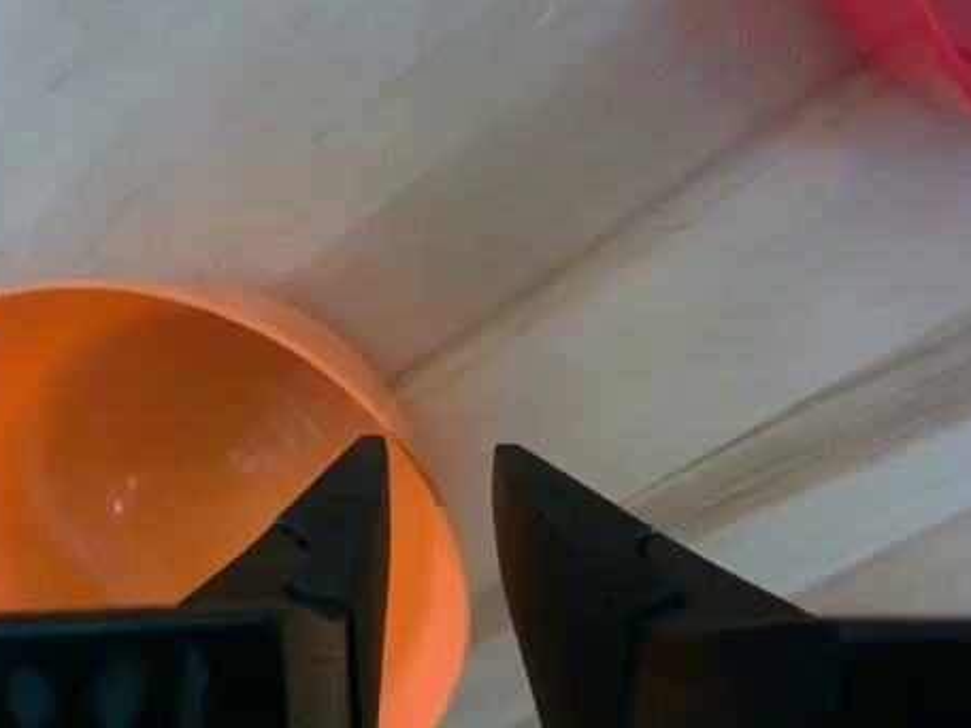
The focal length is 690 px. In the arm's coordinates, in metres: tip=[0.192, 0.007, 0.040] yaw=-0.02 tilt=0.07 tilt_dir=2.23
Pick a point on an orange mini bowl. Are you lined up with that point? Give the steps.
Orange mini bowl: at (88, 431)
Spot straight below the gripper: (440, 377)
Gap right in the image ≈ -0.082 m
Gap up in the image ≈ -0.014 m
Image right, in the arm's axes = (cos(yaw), sin(yaw)) = (cos(-0.02), sin(-0.02)) = (1.000, -0.020)
Image up, in the arm's axes = (-sin(yaw), cos(yaw)) = (0.020, 1.000)
Move = gap right * image right + gap up * image up = -0.082 * (1.000, -0.020) + (-0.014) * (0.020, 1.000) = (-0.082, -0.012) m
New position = tip + move = (0.192, 0.007) + (-0.082, -0.012) = (0.110, -0.005) m
Distance to move = sqrt((-0.082)^2 + (-0.012)^2) = 0.083 m
Lined up (within 0.02 m)? 0.083 >= 0.02, so no
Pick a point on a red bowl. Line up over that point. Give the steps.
Red bowl: at (963, 13)
Spot straight below the gripper: (440, 377)
Gap right in the image ≈ 0.091 m
Gap up in the image ≈ 0.072 m
Image right, in the arm's axes = (cos(yaw), sin(yaw)) = (cos(-0.02), sin(-0.02)) = (1.000, -0.020)
Image up, in the arm's axes = (-sin(yaw), cos(yaw)) = (0.020, 1.000)
Move = gap right * image right + gap up * image up = 0.091 * (1.000, -0.020) + 0.072 * (0.020, 1.000) = (0.092, 0.070) m
New position = tip + move = (0.192, 0.007) + (0.092, 0.070) = (0.284, 0.077) m
Distance to move = sqrt(0.092^2 + 0.070^2) = 0.116 m
Lined up before moving (within 0.02 m)? 0.116 >= 0.02, so no
